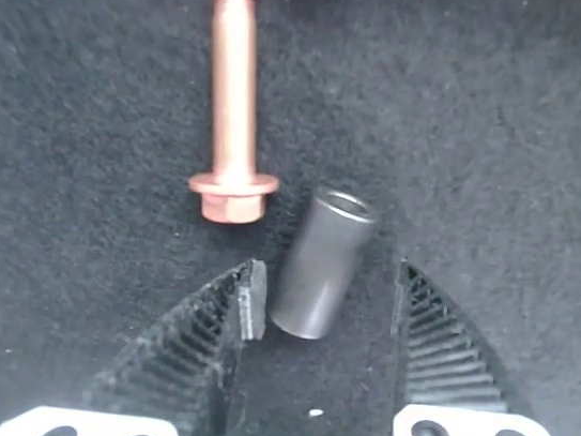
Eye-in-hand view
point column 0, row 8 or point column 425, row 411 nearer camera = point column 425, row 411
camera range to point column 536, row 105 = 12 centimeters
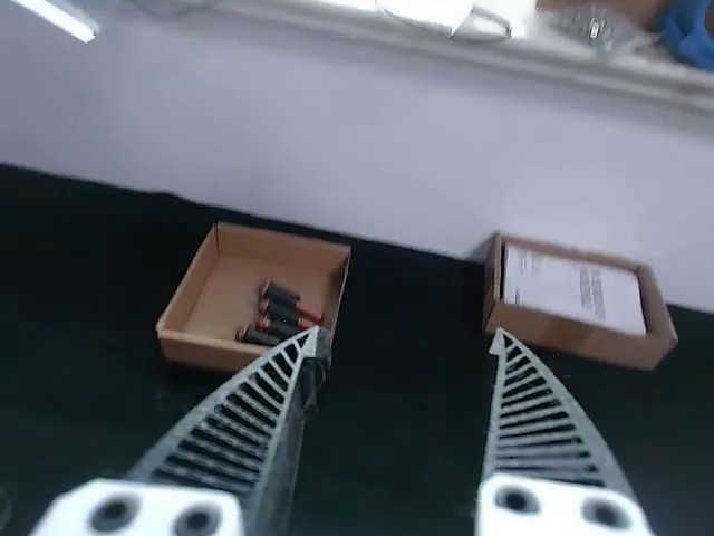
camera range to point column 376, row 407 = 47 centimeters
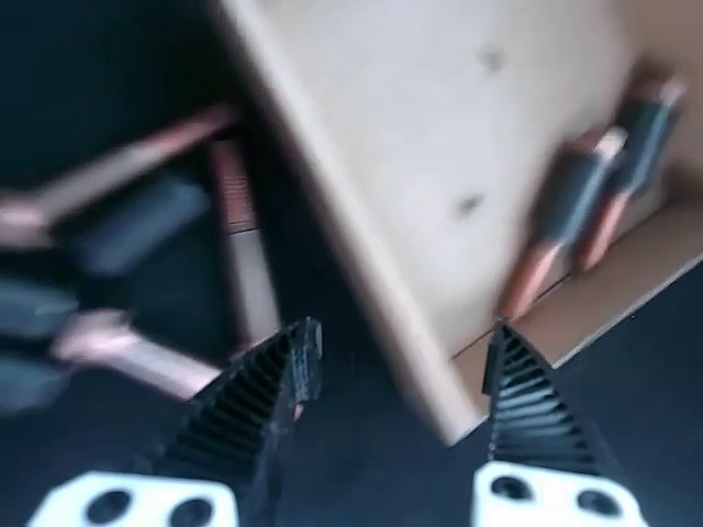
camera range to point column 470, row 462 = 22 centimeters
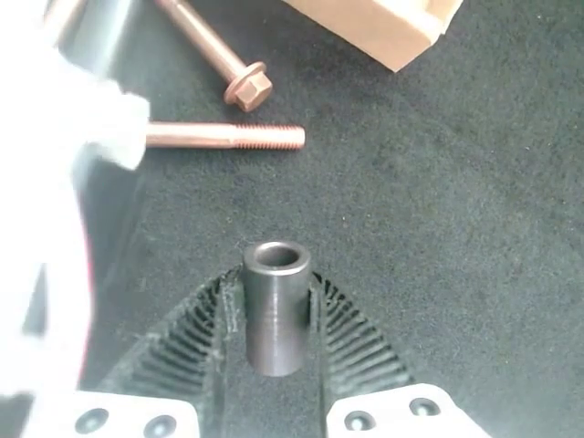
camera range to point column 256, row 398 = 18 centimeters
